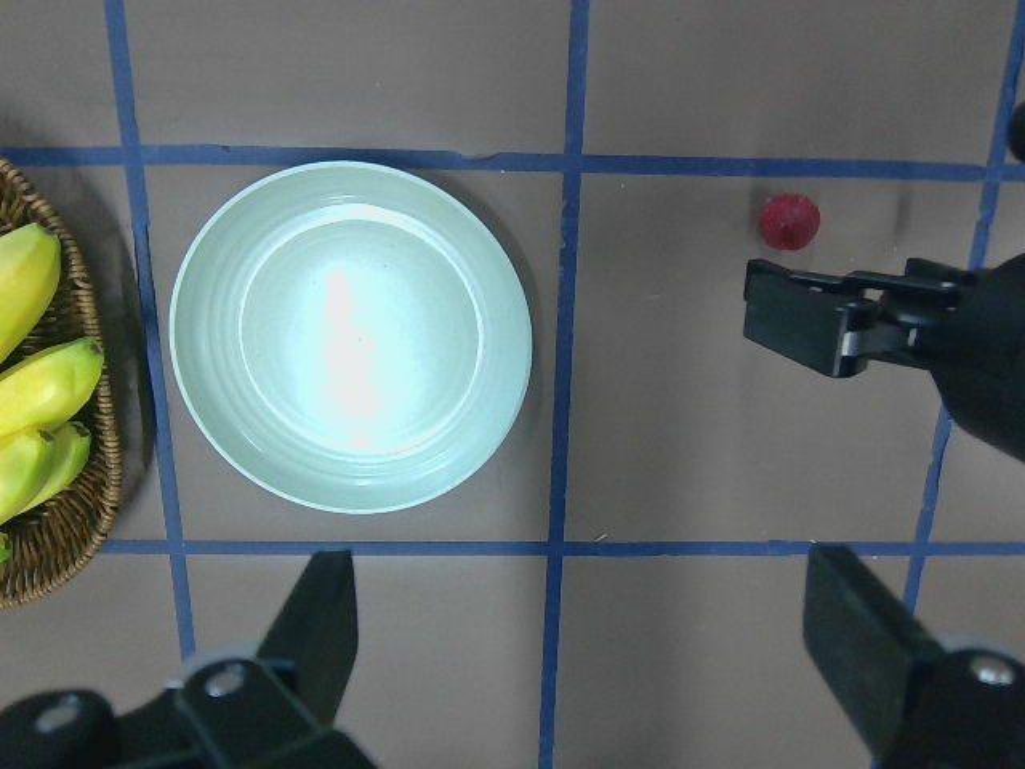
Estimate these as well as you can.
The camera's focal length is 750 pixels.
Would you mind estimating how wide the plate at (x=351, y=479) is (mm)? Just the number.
197
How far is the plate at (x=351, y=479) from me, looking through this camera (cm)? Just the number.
44.1
